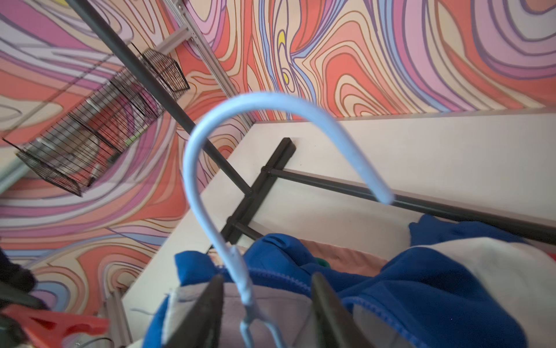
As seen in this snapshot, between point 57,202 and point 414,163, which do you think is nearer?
point 414,163

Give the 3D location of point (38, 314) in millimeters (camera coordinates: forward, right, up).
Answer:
(122, -144, -82)

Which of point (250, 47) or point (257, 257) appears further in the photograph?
point (250, 47)

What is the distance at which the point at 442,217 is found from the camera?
0.284 meters

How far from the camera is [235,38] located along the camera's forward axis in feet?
2.001

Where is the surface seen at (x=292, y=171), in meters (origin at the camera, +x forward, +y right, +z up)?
(0.534, 0.064, 0.006)

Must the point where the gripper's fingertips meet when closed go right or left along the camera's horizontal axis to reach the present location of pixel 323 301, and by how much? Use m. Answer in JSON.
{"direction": "right", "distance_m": 0.022}

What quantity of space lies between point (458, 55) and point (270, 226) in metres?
0.478

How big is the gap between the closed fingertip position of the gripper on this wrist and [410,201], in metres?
0.312

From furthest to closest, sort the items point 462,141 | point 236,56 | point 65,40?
point 236,56, point 65,40, point 462,141

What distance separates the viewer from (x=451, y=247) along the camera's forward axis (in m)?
0.146

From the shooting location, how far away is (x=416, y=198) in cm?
30.9

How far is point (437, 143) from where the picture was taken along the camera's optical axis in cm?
38.1

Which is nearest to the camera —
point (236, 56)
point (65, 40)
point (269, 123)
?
point (65, 40)

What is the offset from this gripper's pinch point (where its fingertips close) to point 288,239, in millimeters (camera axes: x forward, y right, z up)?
(121, 22, -17)

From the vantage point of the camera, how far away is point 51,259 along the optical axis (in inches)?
19.78

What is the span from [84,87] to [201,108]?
316 mm

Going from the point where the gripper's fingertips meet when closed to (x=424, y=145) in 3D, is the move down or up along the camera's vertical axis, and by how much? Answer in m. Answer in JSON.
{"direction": "up", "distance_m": 0.104}

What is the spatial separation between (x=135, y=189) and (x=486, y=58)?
2.868ft

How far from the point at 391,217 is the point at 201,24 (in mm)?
754

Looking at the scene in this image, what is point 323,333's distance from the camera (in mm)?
77

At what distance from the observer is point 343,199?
405mm

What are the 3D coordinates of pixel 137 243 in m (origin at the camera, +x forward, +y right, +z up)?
(0.633, -0.427, -0.212)

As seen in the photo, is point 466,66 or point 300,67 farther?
point 300,67

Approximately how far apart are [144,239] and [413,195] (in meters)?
0.751

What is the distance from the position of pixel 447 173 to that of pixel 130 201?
79.3 cm

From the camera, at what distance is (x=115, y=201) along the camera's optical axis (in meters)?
0.581
